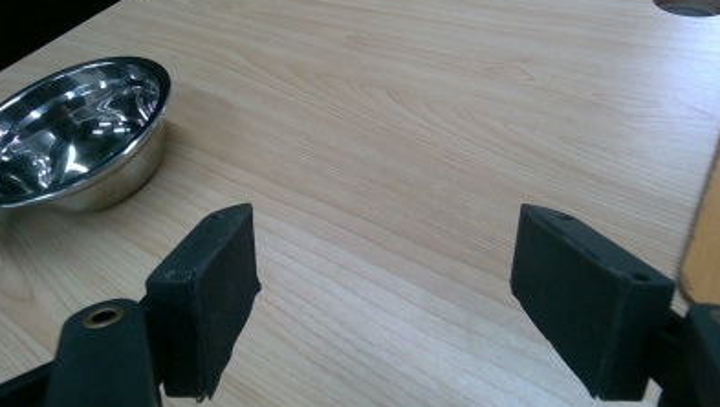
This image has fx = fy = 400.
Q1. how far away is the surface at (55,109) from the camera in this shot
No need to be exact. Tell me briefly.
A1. Depth: 11 inches.

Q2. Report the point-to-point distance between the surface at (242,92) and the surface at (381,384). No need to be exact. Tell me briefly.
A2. About 9 inches apart.

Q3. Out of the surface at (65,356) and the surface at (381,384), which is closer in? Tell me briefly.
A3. The surface at (65,356), by the look of it.

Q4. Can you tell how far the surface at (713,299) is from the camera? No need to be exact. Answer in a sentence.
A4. The depth is 7 inches.

